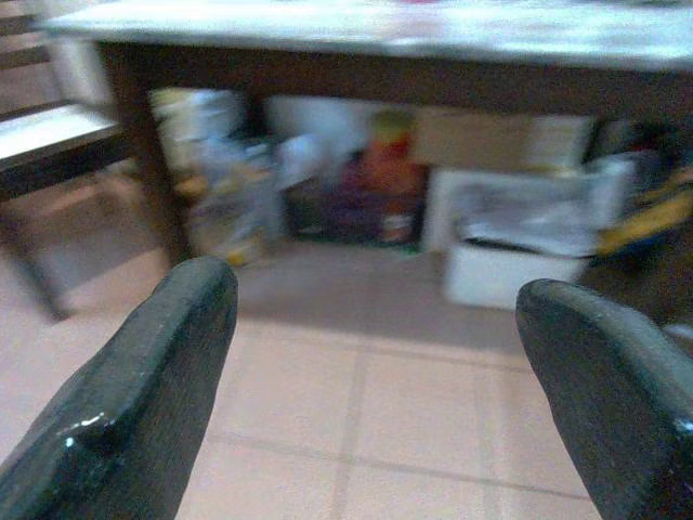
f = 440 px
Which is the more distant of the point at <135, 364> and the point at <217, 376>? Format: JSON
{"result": "point at <217, 376>"}
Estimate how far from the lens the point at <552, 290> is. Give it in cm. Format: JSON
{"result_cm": 9.1}
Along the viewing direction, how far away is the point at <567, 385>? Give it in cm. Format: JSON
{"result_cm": 8.3}
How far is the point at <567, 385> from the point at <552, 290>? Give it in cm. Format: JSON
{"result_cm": 1.9}
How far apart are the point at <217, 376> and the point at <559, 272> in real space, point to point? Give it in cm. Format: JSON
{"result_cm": 107.7}
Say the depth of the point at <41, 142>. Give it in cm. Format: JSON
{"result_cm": 100.4}
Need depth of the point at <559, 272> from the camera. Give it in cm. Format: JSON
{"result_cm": 103.3}
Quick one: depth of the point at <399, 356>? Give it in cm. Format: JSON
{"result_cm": 105.1}
